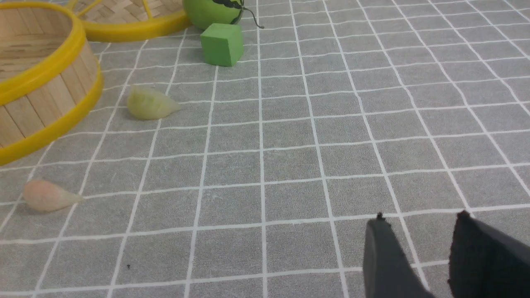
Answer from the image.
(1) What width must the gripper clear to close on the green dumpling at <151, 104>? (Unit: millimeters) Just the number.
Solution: 28
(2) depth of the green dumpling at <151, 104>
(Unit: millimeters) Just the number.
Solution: 354
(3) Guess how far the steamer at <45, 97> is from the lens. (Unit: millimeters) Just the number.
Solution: 332
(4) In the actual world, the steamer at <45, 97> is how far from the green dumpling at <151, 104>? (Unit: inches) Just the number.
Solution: 3.5
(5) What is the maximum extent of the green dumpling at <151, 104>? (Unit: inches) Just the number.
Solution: 1.9
